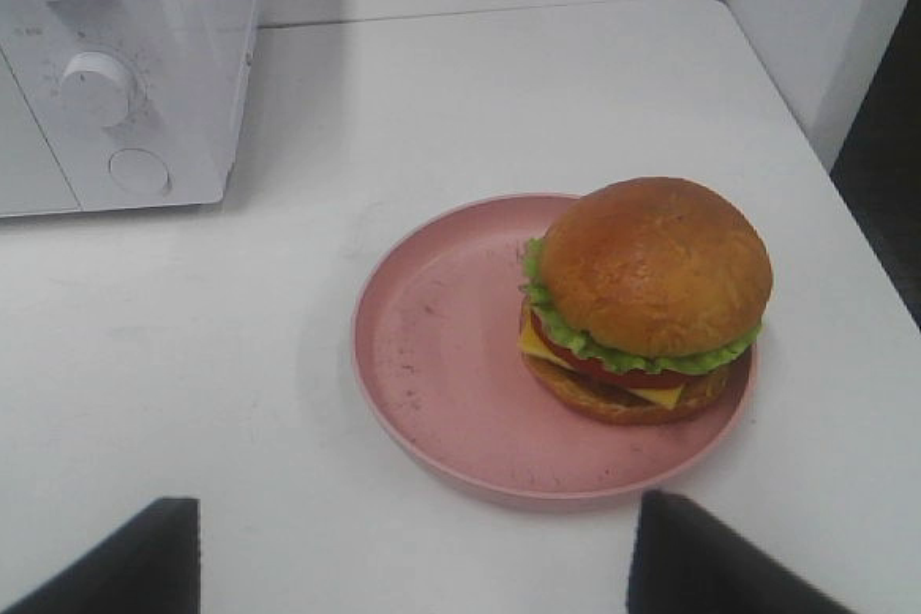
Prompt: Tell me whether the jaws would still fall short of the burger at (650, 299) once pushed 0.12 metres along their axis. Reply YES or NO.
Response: YES.

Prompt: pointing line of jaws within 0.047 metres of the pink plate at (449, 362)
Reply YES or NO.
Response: NO.

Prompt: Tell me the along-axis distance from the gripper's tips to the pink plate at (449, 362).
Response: Around 0.307 metres to go.

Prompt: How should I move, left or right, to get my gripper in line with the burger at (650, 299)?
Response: Should be right.

